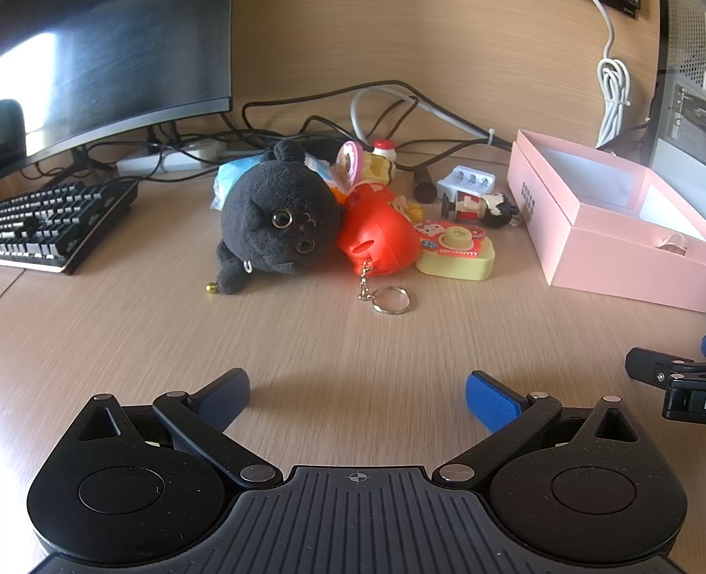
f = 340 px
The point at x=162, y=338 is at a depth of 18.0 cm.
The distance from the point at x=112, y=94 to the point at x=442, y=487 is 49.7 cm.
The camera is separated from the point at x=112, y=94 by 29.7 cm.
